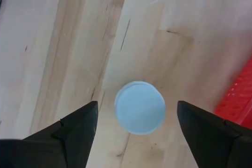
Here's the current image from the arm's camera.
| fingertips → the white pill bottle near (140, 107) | 0.5 centimetres |
